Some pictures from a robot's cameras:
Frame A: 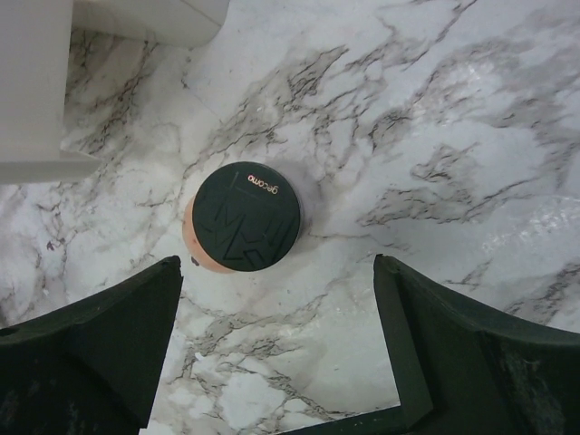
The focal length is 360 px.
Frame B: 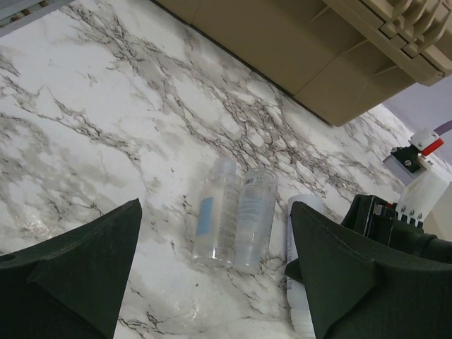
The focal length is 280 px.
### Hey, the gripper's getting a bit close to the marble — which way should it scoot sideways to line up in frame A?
right

